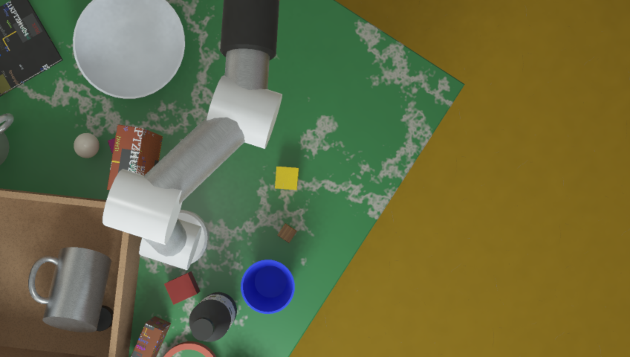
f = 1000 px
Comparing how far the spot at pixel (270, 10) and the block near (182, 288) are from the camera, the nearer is the spot at pixel (270, 10).
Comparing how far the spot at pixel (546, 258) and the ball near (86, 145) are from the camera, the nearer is the ball near (86, 145).
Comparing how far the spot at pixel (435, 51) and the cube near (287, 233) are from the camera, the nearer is the cube near (287, 233).
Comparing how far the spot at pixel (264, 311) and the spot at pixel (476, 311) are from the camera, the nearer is the spot at pixel (264, 311).
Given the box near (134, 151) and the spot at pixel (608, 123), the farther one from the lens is the spot at pixel (608, 123).
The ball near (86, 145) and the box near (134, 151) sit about 0.2 meters from each other.
